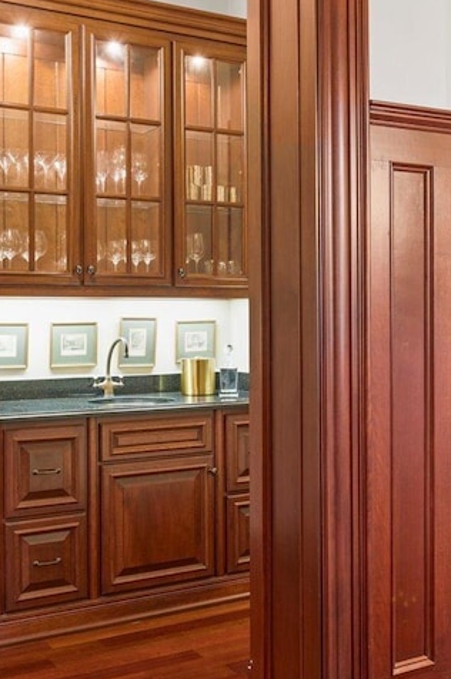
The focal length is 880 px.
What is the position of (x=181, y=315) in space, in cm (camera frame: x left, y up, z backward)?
(24, 13, -488)

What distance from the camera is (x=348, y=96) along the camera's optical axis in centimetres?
218

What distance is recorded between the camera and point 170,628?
3.80 metres

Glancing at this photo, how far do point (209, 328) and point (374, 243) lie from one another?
2.76 metres

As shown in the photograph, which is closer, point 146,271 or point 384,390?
point 384,390

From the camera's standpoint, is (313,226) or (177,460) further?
(177,460)

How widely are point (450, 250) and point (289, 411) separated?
63 cm

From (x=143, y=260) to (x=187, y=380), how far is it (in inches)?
26.6

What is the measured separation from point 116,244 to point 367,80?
2.23 meters

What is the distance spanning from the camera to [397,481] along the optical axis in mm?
2311

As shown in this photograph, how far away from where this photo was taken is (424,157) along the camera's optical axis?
233 cm

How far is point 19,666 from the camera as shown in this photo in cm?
341

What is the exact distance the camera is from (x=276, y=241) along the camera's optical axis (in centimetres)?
234

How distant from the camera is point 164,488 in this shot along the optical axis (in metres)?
4.00

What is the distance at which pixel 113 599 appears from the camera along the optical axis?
3883 millimetres

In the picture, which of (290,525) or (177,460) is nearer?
(290,525)

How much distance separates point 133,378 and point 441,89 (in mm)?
2735

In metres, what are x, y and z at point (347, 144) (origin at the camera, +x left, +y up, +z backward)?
(-0.30, 0.48, -2.18)

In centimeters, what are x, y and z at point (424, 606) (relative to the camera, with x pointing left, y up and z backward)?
(-53, -72, -237)

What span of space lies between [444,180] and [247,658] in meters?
2.09

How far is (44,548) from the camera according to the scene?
3743mm
